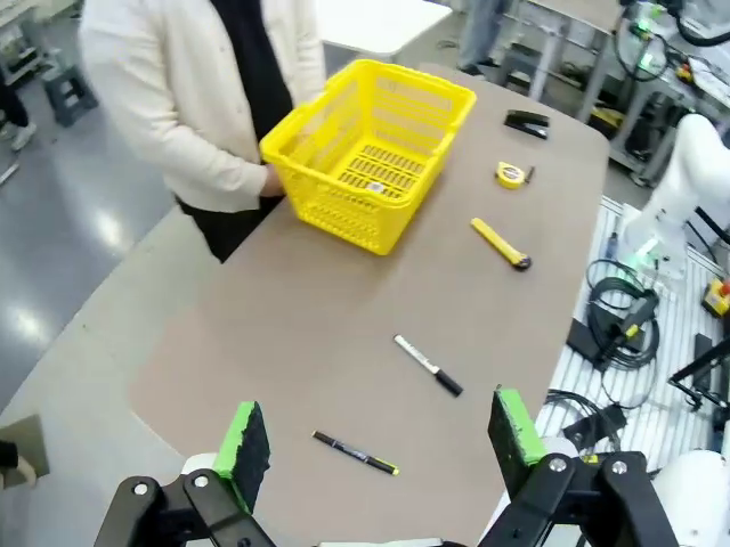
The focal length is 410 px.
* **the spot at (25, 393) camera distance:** 1.379m.
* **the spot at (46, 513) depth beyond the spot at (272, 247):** 0.378m.
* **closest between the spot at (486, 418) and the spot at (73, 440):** The spot at (486, 418).
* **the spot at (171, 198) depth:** 2.005m.
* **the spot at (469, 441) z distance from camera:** 0.571m.
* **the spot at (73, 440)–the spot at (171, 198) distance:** 1.304m.
